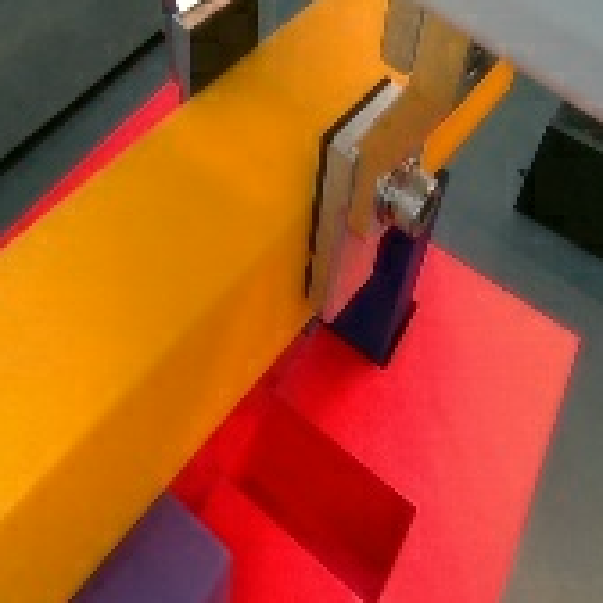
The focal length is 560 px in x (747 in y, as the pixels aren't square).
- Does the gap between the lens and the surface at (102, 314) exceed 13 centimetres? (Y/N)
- N
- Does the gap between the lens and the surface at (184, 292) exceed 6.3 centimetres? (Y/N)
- Y
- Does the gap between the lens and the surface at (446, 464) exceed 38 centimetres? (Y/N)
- N
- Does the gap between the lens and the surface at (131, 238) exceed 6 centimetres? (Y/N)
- Y
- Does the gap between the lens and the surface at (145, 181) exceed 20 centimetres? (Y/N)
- N
